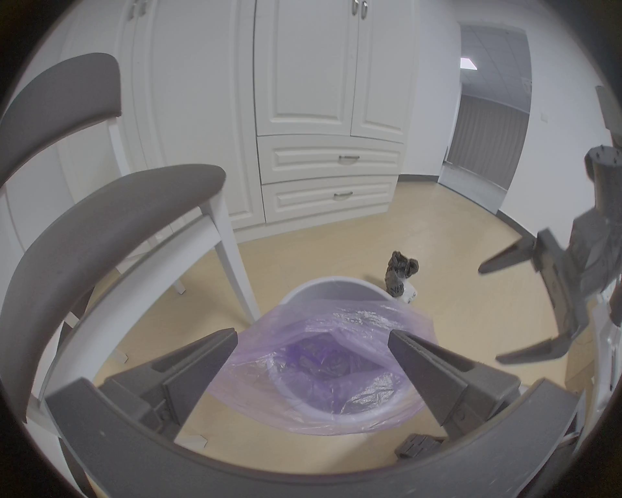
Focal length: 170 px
further back: the surface at [345, 209] or the surface at [223, 234] - The surface at [345, 209]
straight-line distance the surface at [224, 219] to the surface at [210, 183] - 6.6 cm
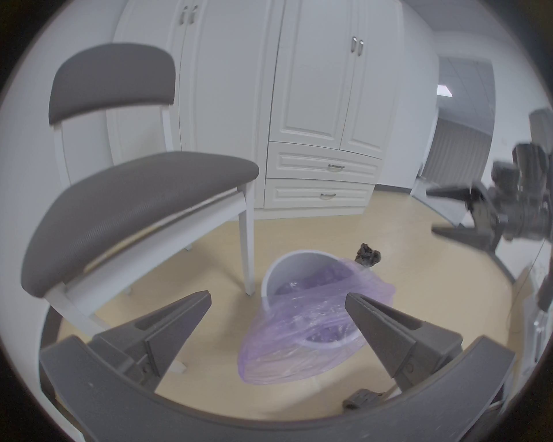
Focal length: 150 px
further back: the surface at [325, 152] or the surface at [203, 215] - The surface at [325, 152]
straight-line distance the surface at [263, 112] to the surface at [349, 102] - 45.8 cm
